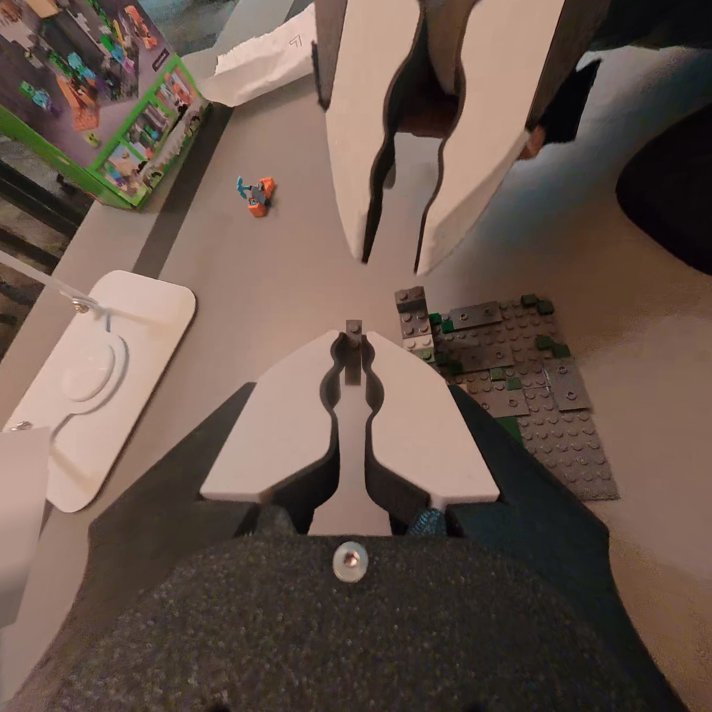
Please report the distance between the lens and the spot at pixel (591, 486).
1) 2.9 inches
2) 6.6 inches
3) 4.4 inches
2
Which one is closer up, the spot at pixel (437, 81) or the spot at pixel (675, 226)?
1) the spot at pixel (675, 226)
2) the spot at pixel (437, 81)
2
Where along the depth axis is the spot at pixel (41, 68), counting from the camera?
1) 4.5 inches
2) 11.3 inches
3) 7.1 inches
2
How far from the camera would you say the spot at pixel (362, 233) is?
1) 7.3 inches
2) 11.1 inches
3) 4.9 inches
3
